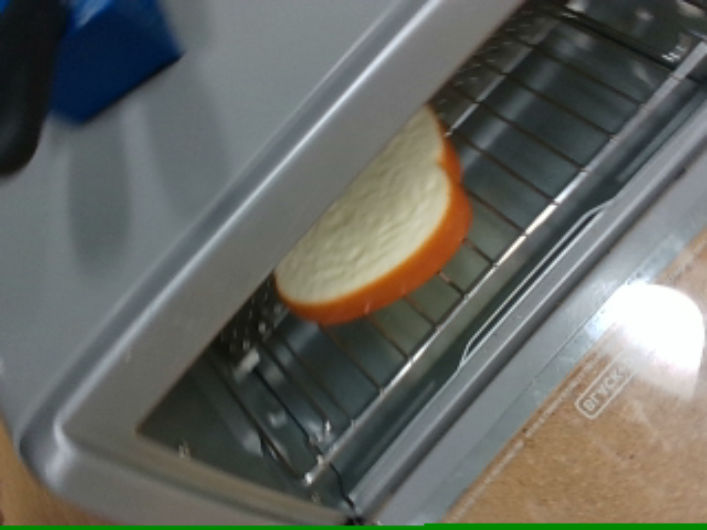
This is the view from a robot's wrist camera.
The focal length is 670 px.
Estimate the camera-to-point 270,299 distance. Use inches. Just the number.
14.7

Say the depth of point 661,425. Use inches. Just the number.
14.0

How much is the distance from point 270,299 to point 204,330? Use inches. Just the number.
6.1

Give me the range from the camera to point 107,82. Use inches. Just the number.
9.4

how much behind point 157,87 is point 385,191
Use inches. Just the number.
2.2

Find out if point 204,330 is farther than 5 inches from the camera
Yes.

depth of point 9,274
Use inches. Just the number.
9.5

